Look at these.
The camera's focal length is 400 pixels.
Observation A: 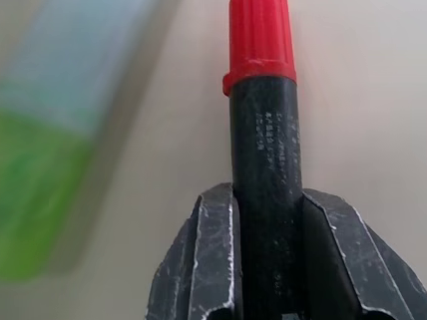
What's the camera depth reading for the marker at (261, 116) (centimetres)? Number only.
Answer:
9.3
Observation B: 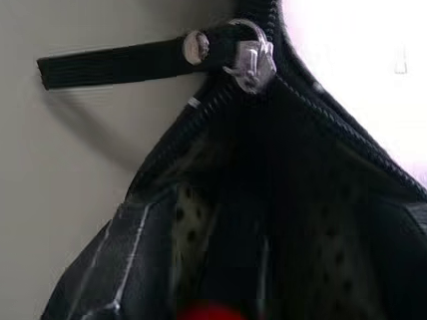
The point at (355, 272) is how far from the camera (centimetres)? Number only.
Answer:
7.7
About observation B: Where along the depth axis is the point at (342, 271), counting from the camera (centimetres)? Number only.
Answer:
8.0
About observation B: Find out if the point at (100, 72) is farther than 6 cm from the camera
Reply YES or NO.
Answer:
YES.
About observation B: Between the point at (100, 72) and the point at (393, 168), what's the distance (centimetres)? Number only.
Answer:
7.0
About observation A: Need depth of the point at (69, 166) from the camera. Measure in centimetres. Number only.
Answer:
9.4
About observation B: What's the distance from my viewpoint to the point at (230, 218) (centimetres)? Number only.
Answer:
9.2
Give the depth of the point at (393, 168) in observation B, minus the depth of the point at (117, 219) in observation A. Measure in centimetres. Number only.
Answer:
-2.6
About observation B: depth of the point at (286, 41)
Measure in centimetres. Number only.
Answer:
8.6
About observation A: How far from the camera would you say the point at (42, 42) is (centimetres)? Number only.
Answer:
9.7
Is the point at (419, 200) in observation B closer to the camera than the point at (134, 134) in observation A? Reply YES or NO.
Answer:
YES.
